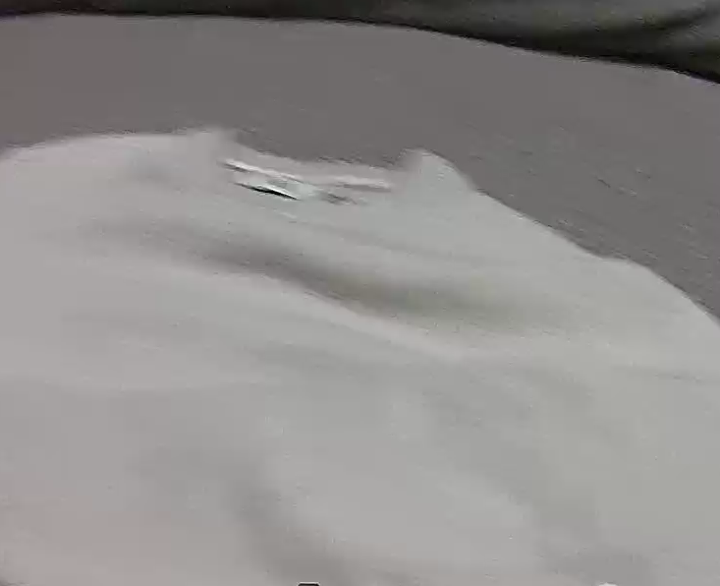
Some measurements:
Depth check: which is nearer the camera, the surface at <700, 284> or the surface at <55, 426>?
the surface at <55, 426>
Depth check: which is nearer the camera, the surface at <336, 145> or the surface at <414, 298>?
the surface at <414, 298>
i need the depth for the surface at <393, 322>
33.8 centimetres
